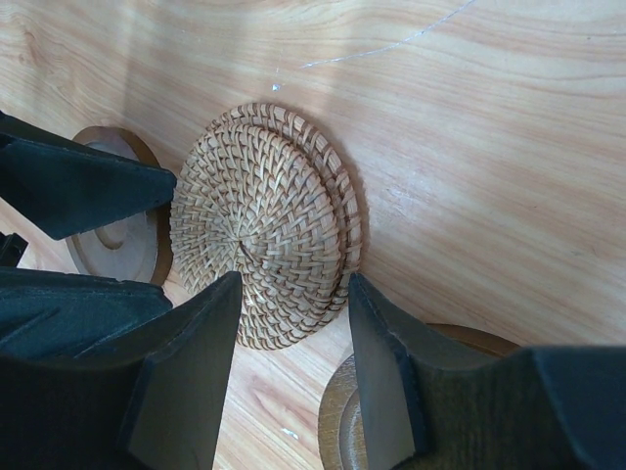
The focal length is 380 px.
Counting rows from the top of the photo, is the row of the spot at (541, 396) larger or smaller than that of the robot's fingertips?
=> The row number is larger for the spot at (541, 396).
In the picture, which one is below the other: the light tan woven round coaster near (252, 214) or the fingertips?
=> The fingertips appear below the light tan woven round coaster near (252, 214) in the picture.
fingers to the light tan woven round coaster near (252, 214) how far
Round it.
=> I estimate 3 centimeters.
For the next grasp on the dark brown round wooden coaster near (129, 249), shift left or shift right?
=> My answer: left.
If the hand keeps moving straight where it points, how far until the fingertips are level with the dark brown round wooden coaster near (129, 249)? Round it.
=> Still 6 centimeters.
